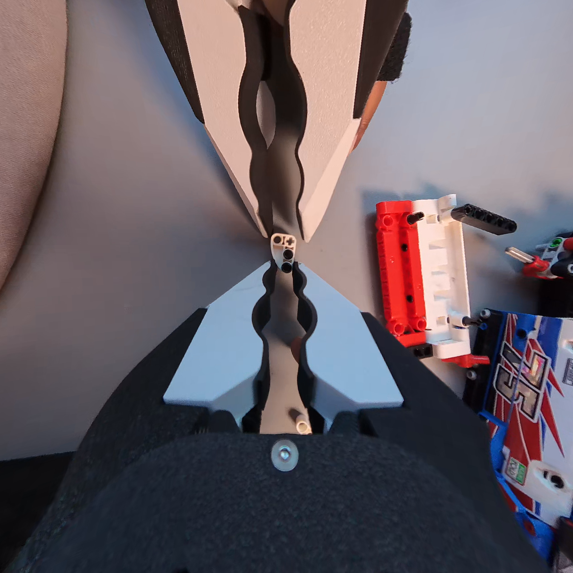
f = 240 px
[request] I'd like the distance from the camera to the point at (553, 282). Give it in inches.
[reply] 5.9
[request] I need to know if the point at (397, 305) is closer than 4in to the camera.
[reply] no
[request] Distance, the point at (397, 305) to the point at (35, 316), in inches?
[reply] 8.9
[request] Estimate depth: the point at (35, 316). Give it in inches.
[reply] 6.0
